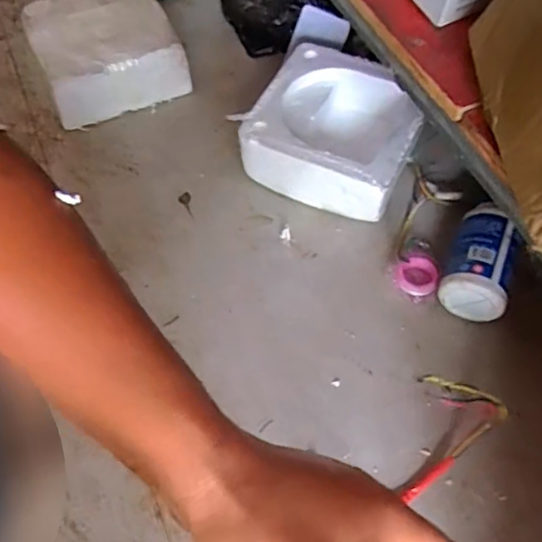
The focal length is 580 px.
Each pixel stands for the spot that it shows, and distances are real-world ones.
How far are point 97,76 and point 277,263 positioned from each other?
1.099 feet

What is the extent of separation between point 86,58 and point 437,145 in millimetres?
477

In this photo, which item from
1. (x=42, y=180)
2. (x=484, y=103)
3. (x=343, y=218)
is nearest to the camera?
(x=42, y=180)

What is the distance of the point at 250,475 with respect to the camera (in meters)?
0.208

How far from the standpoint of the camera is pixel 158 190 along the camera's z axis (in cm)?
72.2

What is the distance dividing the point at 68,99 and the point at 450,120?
1.803 feet

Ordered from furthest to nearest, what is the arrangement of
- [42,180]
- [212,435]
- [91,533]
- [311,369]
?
[311,369] → [91,533] → [42,180] → [212,435]

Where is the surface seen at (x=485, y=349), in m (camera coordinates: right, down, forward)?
(0.231, 0.084, 0.618)

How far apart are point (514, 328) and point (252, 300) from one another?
286 millimetres

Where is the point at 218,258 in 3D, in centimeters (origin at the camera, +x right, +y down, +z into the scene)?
(-6.3, -1.4, 68.6)

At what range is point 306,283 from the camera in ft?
2.213

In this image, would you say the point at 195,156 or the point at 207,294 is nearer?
the point at 207,294

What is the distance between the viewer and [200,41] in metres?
0.873

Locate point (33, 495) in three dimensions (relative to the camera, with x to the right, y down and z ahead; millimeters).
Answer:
(-220, 208, 533)

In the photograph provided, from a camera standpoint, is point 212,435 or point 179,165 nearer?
point 212,435

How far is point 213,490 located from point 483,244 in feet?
1.651

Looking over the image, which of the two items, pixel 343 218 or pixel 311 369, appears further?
pixel 343 218

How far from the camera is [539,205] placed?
332 mm

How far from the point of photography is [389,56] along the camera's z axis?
18.20 inches

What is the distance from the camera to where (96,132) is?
781 millimetres

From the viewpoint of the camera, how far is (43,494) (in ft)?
1.761

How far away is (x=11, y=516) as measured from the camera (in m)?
0.523

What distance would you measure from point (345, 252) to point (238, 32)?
414mm
